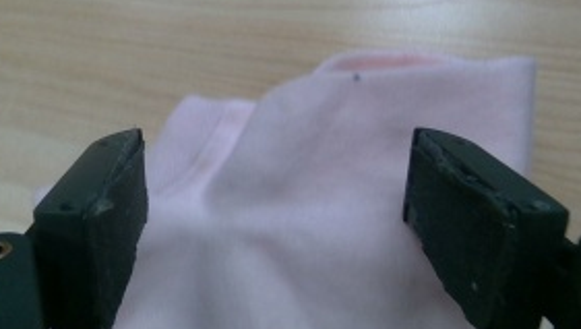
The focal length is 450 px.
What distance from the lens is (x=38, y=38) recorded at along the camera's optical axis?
0.169 m

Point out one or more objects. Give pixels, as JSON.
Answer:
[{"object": "sock", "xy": [342, 230]}]

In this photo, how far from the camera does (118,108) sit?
0.496ft

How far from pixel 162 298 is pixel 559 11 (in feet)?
0.557

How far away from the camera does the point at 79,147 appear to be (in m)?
0.143

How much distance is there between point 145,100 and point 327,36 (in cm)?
7.1

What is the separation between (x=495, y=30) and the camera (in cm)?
16.8

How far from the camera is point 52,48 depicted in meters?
0.166

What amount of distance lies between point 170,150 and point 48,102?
0.196 feet

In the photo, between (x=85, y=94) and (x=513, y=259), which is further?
(x=85, y=94)

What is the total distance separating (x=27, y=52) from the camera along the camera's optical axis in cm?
16.5

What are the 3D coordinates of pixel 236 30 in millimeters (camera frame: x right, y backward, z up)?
(-21, -169, 52)

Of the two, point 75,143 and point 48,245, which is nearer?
point 48,245

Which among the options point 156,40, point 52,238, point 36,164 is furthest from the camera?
point 156,40

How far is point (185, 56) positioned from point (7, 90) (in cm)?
6.8

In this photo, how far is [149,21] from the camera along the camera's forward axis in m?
0.172

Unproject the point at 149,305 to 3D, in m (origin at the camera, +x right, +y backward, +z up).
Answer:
(-0.031, -0.097, -0.031)

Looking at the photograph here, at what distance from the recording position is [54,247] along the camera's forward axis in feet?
0.208
